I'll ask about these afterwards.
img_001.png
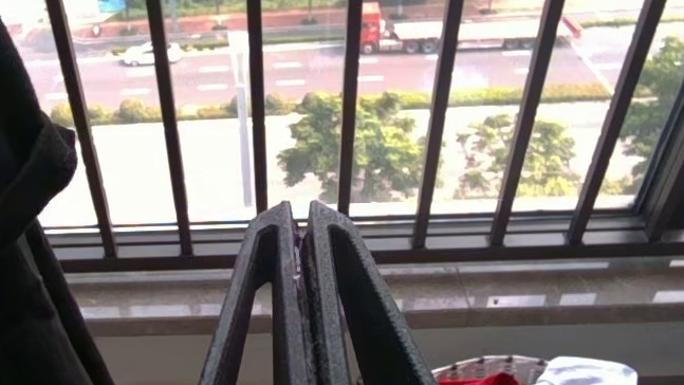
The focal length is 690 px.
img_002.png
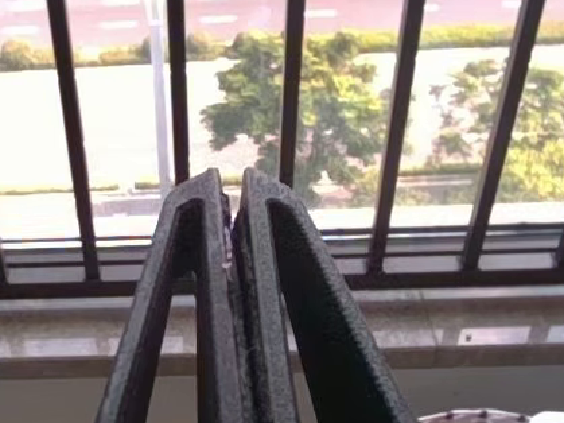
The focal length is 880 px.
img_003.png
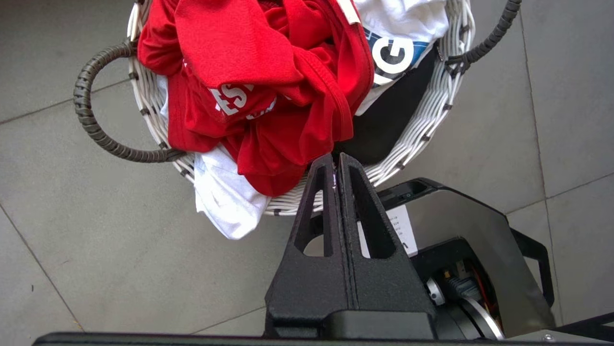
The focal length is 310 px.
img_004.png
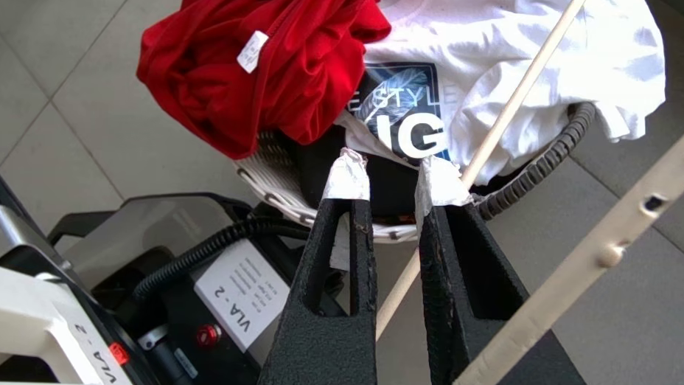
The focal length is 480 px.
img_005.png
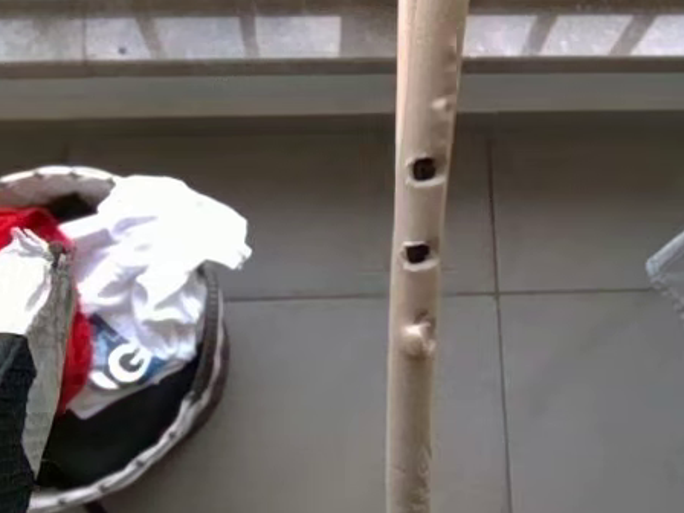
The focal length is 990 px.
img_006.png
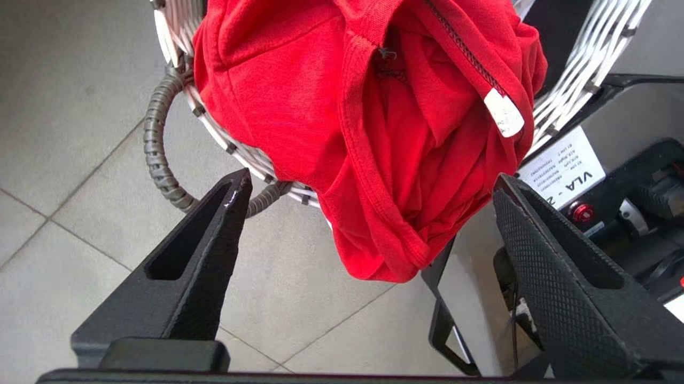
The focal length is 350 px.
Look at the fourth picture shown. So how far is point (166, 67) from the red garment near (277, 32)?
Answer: 14.0 centimetres
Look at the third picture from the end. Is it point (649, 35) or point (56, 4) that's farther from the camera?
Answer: point (56, 4)
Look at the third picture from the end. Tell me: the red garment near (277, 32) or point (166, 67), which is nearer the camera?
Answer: the red garment near (277, 32)
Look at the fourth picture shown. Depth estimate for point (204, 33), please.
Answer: 42.0 centimetres
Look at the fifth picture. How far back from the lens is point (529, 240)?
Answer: 135.0 centimetres
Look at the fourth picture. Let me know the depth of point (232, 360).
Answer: 55.3 centimetres
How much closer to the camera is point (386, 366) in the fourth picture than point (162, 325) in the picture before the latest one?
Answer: 27.1 centimetres
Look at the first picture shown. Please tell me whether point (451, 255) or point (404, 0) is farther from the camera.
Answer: point (451, 255)
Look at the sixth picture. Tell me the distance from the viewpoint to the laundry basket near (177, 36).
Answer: 24.3 centimetres
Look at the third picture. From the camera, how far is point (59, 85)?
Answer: 60.0 centimetres
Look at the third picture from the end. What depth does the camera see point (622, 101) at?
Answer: 33.3 centimetres
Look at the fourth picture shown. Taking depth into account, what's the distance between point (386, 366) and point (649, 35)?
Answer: 56.6 centimetres
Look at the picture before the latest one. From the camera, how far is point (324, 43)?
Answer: 114.4 centimetres
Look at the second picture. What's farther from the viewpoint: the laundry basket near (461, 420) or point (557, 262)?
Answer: point (557, 262)
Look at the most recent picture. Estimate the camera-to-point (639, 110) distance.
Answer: 38.8 centimetres
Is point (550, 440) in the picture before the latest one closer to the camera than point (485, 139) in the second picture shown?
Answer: no
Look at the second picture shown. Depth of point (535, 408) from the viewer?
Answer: 127.1 centimetres
